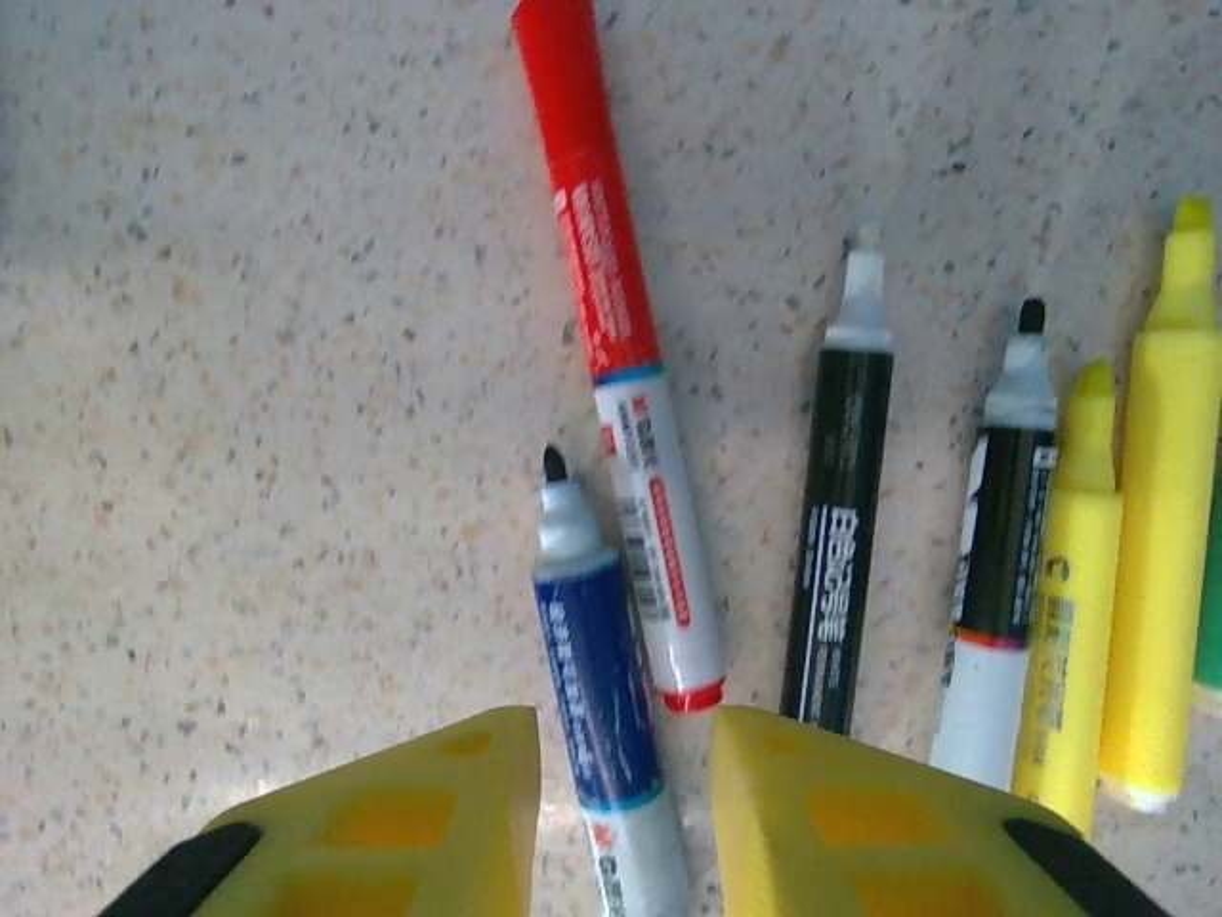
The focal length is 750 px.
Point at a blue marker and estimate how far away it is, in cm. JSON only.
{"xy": [625, 801], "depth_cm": 15.4}
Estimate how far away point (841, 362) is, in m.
0.146
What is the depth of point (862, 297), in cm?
14.7
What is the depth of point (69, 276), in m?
0.165
